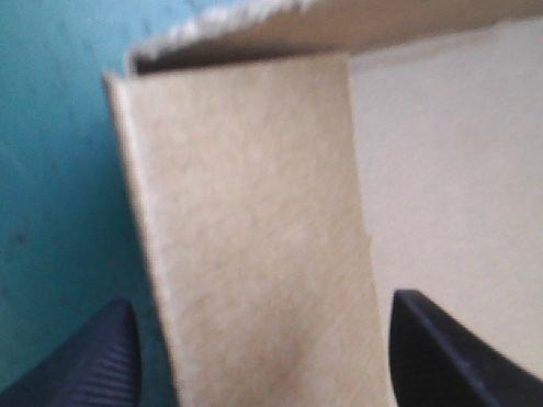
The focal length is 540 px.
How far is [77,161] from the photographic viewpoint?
7.92 inches

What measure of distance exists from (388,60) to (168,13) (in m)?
0.090

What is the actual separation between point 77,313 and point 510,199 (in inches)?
7.47

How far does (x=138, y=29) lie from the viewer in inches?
7.83

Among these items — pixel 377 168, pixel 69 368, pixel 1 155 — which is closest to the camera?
pixel 69 368

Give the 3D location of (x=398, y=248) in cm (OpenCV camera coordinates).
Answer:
(5.5, 1.9, 23.6)

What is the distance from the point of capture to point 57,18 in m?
0.192

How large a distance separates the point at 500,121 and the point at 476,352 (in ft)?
0.569

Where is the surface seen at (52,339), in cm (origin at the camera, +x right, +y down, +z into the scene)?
(-8.4, 5.2, 20.9)

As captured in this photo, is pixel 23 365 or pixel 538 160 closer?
pixel 23 365

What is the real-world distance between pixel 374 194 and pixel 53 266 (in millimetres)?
131

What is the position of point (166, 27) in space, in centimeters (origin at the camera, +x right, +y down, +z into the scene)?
(-3.9, -6.6, 20.1)

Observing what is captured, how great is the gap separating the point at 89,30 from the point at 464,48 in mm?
150

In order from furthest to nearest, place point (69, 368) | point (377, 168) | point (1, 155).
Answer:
1. point (377, 168)
2. point (1, 155)
3. point (69, 368)

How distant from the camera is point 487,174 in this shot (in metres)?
0.241

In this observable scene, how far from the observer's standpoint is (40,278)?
205mm

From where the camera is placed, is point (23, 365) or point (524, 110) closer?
point (23, 365)

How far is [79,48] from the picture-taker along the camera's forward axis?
19.5cm

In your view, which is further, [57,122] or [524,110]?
[524,110]

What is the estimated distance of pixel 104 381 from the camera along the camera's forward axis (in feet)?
0.311

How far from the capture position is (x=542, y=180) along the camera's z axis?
0.248 m

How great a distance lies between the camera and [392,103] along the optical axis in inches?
8.88
